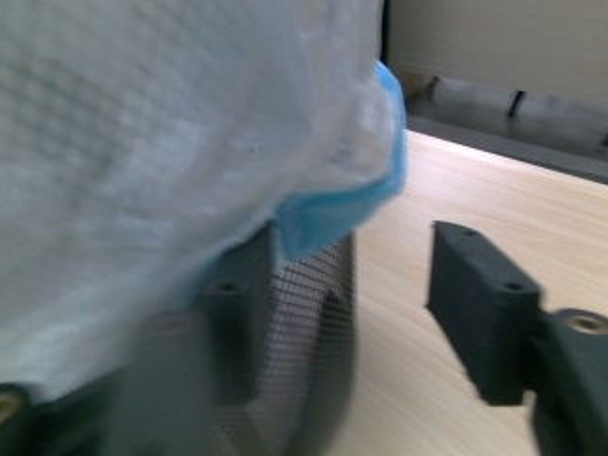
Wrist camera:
| distance camera to the spot at pixel column 268, row 179 | 10 cm |
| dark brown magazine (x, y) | not visible |
| the bag at column 107, row 143 camera depth | 8 cm |
| measured depth of the spot at pixel column 483, row 132 | 171 cm |
